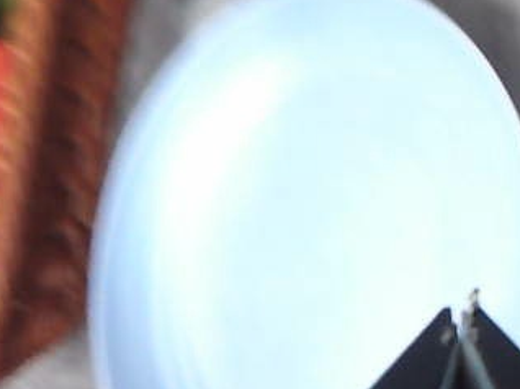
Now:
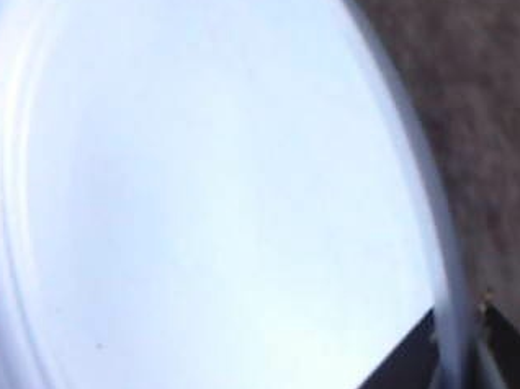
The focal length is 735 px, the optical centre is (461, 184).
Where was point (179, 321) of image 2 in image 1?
[302, 328]
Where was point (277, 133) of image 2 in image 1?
[400, 190]
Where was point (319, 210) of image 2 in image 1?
[424, 241]
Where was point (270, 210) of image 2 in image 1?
[388, 243]
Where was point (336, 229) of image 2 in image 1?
[435, 254]
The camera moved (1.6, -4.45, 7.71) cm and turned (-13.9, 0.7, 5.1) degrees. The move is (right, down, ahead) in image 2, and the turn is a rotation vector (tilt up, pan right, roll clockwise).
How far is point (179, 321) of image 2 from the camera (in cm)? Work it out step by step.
Match in image 1: (302, 328)
Lens distortion: small
With the camera's turn undone = (302, 328) rotated by (13.9, -0.7, -5.1) degrees = (301, 162)
Parallax in y = 162 - 321 = -159 px
Pixels from centre = 162 - 184 = -22 px
Depth = (focal length * move down - pixels from centre * move ahead) / parallax = (735 * (-4.45) - (-22) * 7.71) / (-159) = (-3270.75 - (-169.62)) / (-159) = -3101.13 / (-159) = 19.5 cm
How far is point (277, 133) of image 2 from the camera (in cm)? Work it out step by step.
Match in image 1: (400, 190)
Lens distortion: small
With the camera's turn undone = (400, 190) rotated by (13.9, -0.7, -5.1) degrees = (382, 15)
Parallax in y = 15 - 133 = -118 px
Pixels from centre = 15 - 184 = -169 px
Depth = (focal length * move down - pixels from centre * move ahead) / parallax = (735 * (-4.45) - (-169) * 7.71) / (-118) = (-3270.75 - (-1302.99)) / (-118) = -1967.76 / (-118) = 16.7 cm
